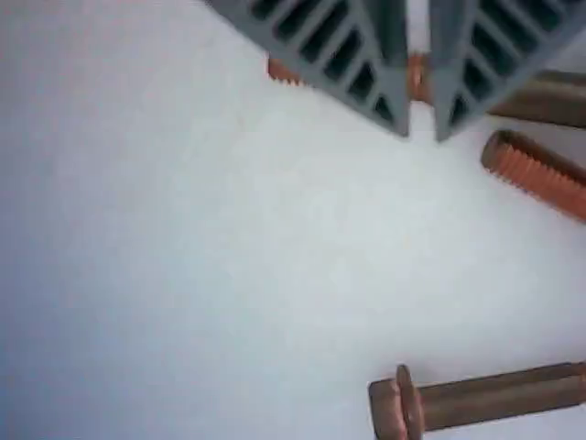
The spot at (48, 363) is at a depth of 17.5 centimeters.
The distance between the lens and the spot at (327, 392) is 16.7 centimeters.
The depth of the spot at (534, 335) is 17.4 centimeters.
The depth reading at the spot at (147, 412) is 16.5 centimeters.
